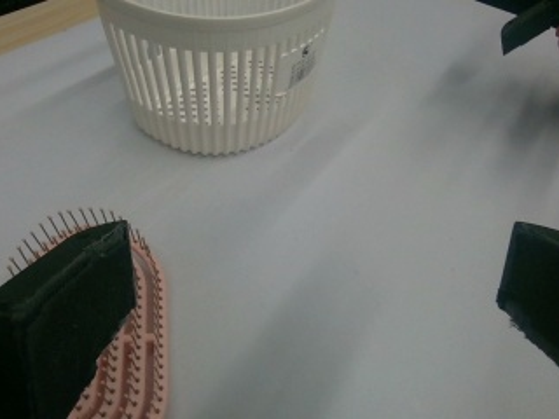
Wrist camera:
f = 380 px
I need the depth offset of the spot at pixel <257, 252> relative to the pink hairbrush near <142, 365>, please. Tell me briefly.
About 56 millimeters further away.
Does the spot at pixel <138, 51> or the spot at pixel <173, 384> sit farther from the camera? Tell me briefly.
The spot at pixel <138, 51>.
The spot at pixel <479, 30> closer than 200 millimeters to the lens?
No.
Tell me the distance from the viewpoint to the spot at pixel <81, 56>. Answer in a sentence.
I'd say 326 millimeters.
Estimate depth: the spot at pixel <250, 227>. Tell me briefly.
238 millimeters.
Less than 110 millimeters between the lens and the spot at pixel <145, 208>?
No.
